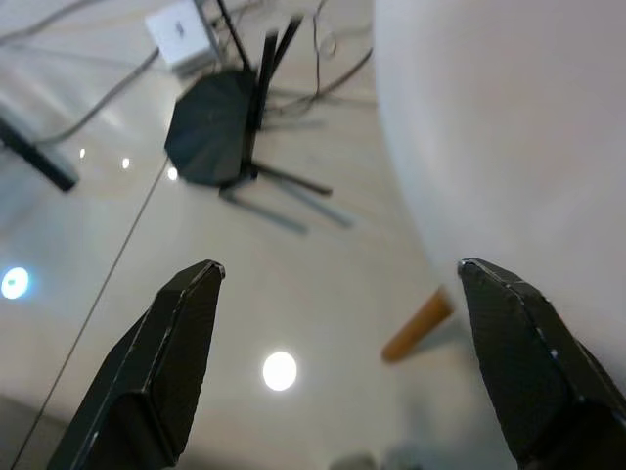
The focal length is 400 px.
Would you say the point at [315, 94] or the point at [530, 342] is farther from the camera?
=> The point at [315, 94]
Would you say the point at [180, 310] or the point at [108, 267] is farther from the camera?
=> The point at [108, 267]
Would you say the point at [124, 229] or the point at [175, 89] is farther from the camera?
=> The point at [175, 89]
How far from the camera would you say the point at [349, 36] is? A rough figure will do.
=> 0.76 m
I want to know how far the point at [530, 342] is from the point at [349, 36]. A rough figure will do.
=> 0.79 m
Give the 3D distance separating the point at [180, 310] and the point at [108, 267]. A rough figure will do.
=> 0.65 m
